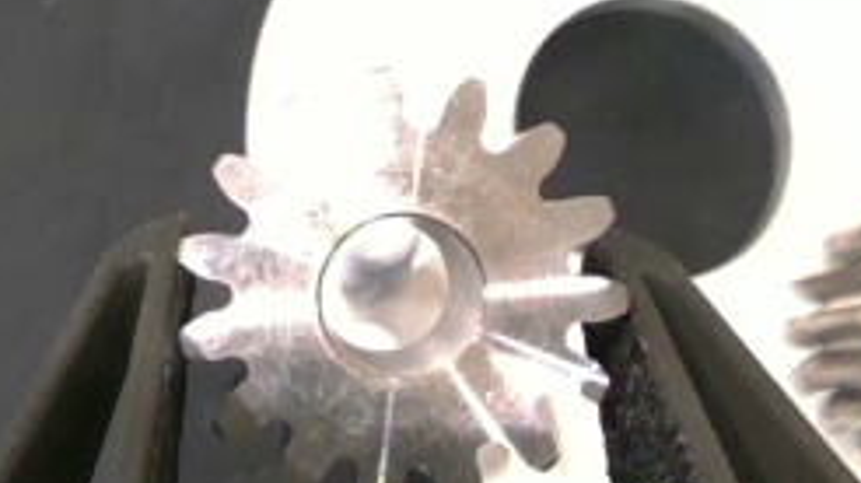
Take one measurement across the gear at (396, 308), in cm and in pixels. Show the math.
Real size ≈ 3.7 cm
Edge pixels: (240, 385), (607, 205)
Size in the image = √((607 - 240)² + (385 - 205)²) = 409 px
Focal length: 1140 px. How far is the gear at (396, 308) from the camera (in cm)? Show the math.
Depth = focal length × real size / size in the image = 1140 × 3.7 / 409 = 10.3 cm
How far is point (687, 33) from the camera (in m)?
0.208
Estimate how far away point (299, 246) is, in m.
0.105
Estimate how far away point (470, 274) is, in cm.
10.5
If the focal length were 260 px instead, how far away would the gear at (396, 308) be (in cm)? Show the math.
Depth = focal length × real size / size in the image = 260 × 3.7 / 409 = 2.4 cm
